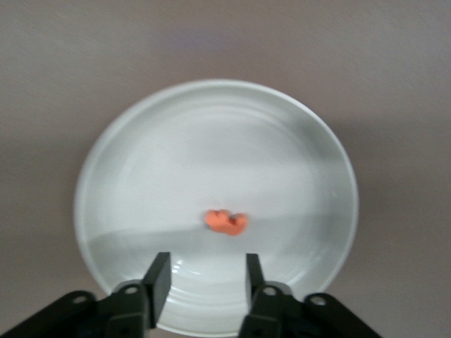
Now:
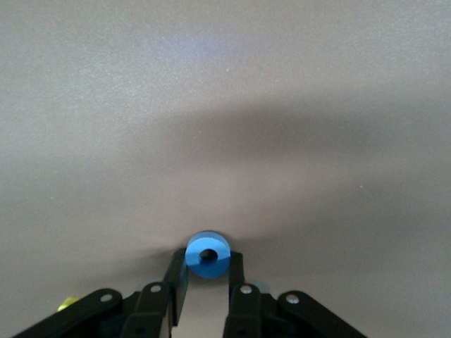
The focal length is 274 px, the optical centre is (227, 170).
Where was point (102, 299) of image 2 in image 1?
on the gripper
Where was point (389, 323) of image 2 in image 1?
out of view
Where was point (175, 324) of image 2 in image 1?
on the gripper
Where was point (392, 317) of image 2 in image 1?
out of view
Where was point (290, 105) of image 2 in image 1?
out of view
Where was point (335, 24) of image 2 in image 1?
out of view
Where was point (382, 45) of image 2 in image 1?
out of view
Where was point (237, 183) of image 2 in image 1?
out of view
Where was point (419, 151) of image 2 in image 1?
out of view
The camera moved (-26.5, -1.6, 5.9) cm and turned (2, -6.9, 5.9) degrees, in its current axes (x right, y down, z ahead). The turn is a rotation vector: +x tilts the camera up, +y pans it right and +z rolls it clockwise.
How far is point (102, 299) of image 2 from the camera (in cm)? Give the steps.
Match in image 1: it moves with the camera, so can't triangulate
Depth ≈ 10.8 cm
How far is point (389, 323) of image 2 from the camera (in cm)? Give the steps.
Match in image 1: out of view, so can't triangulate
Depth ≈ 16.9 cm
